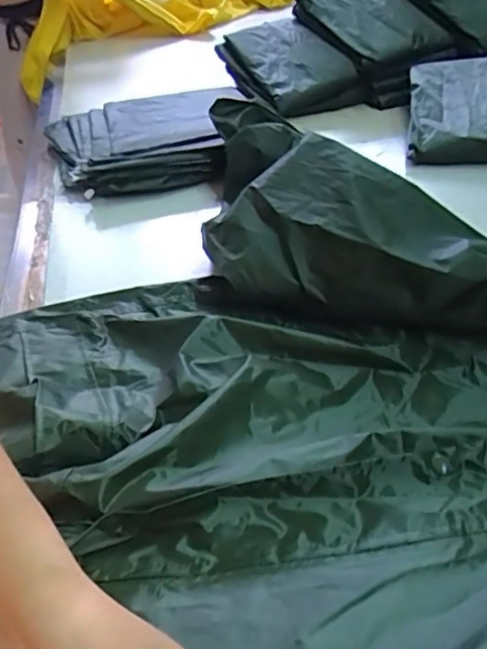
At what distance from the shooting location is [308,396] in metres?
0.476

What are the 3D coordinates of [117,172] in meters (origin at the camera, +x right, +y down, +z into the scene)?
(-0.176, -0.214, 0.796)

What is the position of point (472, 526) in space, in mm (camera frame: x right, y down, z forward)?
(156, 138, 377)

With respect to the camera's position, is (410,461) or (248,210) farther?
(248,210)

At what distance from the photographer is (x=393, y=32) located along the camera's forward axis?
107.1cm

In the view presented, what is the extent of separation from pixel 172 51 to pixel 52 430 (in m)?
1.311

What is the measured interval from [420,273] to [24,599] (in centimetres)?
39.1

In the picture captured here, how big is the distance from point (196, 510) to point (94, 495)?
0.234 feet

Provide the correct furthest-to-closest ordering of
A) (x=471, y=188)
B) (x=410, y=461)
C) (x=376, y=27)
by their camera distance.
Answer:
(x=376, y=27) > (x=471, y=188) > (x=410, y=461)

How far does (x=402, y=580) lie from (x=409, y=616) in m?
0.024

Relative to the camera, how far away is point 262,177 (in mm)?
582

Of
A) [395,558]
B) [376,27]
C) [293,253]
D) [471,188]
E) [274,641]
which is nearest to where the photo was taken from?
[274,641]

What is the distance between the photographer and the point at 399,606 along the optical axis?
0.337 meters

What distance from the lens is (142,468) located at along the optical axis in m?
0.406

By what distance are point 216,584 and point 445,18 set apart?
1106 mm

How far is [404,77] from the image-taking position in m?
1.015

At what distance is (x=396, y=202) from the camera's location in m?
0.539

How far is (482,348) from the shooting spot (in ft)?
1.637

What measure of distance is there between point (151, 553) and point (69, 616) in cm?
15.4

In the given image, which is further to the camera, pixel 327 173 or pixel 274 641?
pixel 327 173

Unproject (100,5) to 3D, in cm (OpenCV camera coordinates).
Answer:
(-37.0, -82.6, 148.2)

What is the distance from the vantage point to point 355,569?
14.17 inches
